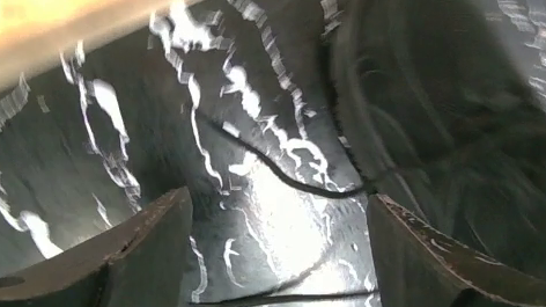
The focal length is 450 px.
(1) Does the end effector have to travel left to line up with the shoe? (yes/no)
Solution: no
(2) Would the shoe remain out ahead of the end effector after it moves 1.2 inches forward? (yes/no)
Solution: yes
